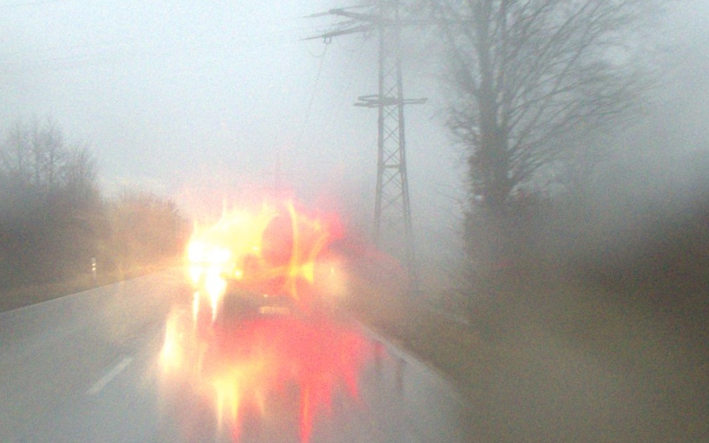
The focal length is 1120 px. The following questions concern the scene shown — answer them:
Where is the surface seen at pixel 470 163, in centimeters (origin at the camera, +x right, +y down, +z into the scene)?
(265, -127, 2605)

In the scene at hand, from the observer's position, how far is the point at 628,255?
1478 centimetres

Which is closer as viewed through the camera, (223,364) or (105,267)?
(223,364)

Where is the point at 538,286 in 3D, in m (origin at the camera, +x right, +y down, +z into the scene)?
(3.30, 1.12, 20.39)

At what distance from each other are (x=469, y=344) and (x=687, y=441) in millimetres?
8298

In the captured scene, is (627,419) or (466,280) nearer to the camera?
(627,419)

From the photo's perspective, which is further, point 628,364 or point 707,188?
point 628,364

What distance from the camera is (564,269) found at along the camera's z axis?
61.3 ft

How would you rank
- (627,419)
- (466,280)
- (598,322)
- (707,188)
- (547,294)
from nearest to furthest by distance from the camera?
(627,419)
(707,188)
(598,322)
(547,294)
(466,280)

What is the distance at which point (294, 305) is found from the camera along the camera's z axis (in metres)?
17.5

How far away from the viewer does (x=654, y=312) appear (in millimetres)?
13675

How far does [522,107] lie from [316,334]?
10.8 meters

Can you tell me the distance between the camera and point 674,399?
1264 cm

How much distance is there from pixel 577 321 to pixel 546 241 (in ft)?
7.82

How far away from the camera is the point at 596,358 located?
16639mm

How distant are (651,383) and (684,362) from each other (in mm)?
452

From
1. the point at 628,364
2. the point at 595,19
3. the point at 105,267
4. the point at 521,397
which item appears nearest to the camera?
the point at 521,397

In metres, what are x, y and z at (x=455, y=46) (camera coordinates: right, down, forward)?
(2.32, -3.87, 26.39)

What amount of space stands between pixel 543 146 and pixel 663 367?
12.3 metres

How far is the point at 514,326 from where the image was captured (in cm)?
2058

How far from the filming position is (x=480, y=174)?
26174 millimetres

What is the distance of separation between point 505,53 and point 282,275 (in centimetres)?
1057

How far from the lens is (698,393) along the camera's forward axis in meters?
12.3
